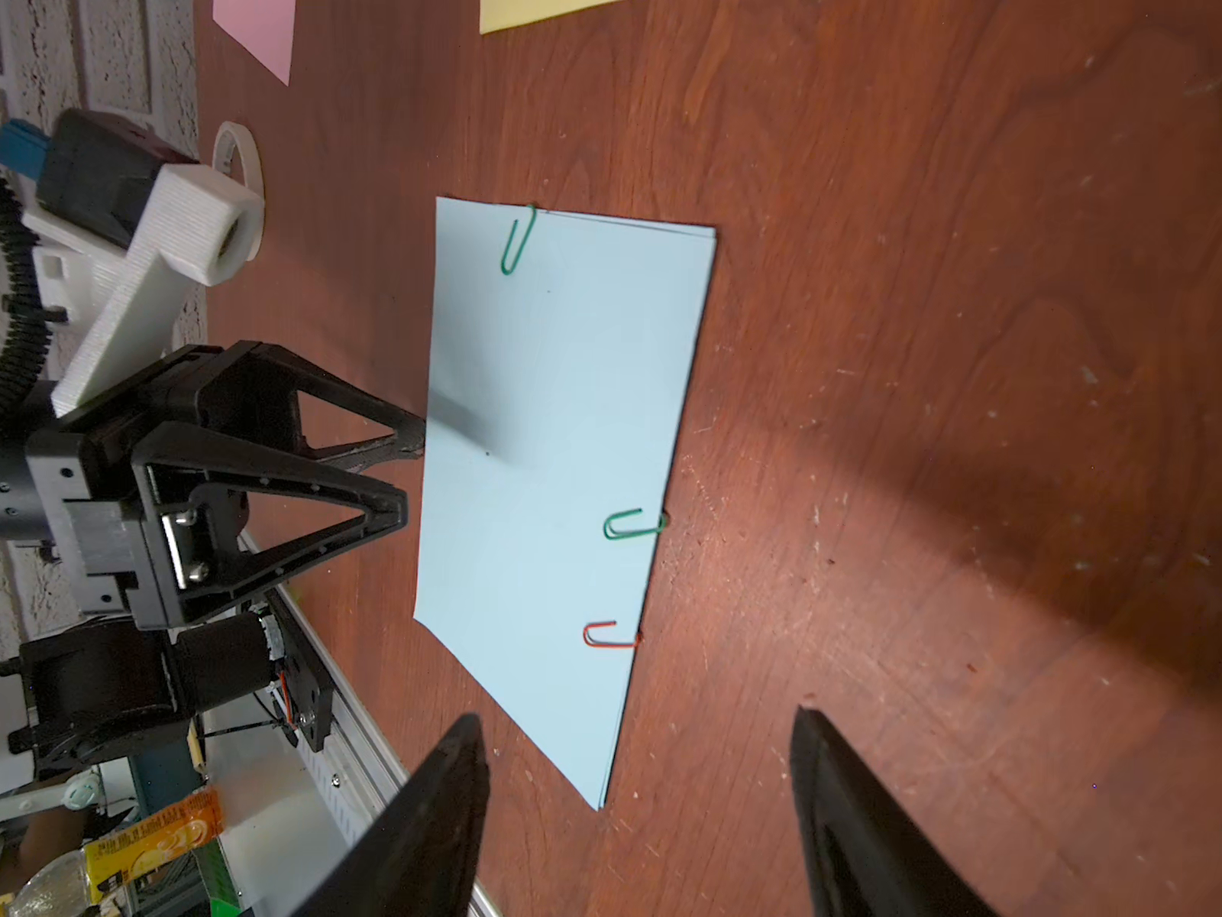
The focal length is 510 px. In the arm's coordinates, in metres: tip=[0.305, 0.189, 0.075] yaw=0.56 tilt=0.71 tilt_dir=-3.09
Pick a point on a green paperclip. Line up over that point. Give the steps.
Green paperclip: pixel (610, 533)
Going straight down, the gripper lands at: (787, 612)
Error right in the image ≈ -0.067 m
Error up in the image ≈ 0.010 m
Image right, in the arm's axes = (cos(yaw), sin(yaw)) = (cos(0.56), sin(0.56)) = (0.847, 0.531)
Image up, in the arm's axes = (-sin(yaw), cos(yaw)) = (-0.531, 0.847)
Move = error right × image right + error up × image up = -0.067 × (0.847, 0.531) + 0.010 × (-0.531, 0.847) = (-0.062, -0.027) m
Target = tip + move = (0.305, 0.189) + (-0.062, -0.027) = (0.243, 0.162) m
Length of the move = √((-0.062)² + (-0.027)²) = 0.068 m
Lined up already (within 0.02 m)? 0.068 ≥ 0.02, so no
